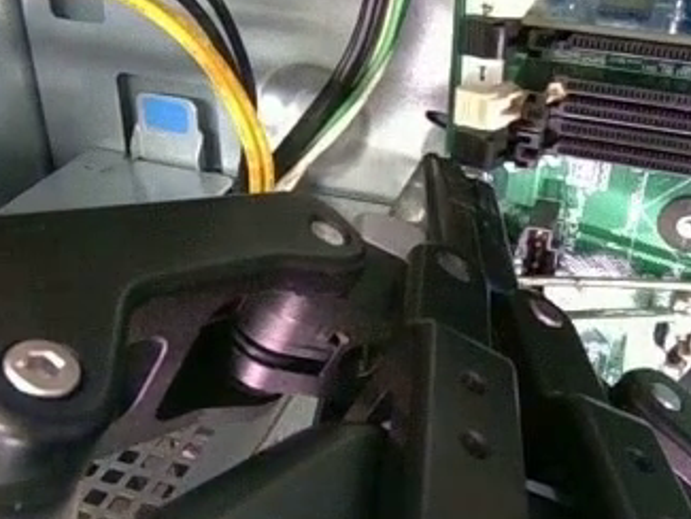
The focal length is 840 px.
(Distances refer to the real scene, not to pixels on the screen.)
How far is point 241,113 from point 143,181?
0.224 feet

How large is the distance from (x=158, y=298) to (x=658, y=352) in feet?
0.387

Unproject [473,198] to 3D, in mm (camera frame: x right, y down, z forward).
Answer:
(21, -10, 138)

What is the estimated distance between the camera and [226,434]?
131 mm

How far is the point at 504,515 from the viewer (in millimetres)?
73

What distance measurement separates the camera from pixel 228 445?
129 millimetres

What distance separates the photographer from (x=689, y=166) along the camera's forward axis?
150 millimetres

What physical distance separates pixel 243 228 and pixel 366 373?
2.3cm

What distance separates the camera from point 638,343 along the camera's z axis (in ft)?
0.556

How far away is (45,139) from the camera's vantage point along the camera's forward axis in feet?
0.732

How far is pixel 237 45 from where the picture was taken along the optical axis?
0.455ft

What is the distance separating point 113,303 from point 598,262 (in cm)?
11.6

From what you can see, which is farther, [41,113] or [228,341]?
[41,113]

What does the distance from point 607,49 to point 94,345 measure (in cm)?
10.5

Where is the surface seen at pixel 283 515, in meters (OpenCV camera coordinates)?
(-0.005, 0.022, 0.071)

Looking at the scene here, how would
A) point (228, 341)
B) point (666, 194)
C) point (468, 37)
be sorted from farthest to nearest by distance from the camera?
point (666, 194) → point (468, 37) → point (228, 341)

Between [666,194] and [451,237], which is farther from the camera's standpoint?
[666,194]

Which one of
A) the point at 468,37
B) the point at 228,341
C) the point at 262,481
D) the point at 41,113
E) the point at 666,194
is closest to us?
the point at 262,481

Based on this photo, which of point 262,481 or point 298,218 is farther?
point 298,218

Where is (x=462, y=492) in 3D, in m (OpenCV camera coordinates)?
(0.010, 0.020, 0.073)

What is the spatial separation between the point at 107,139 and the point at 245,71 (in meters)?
0.082

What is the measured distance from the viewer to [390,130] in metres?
0.183

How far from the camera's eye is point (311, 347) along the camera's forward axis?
0.110 meters
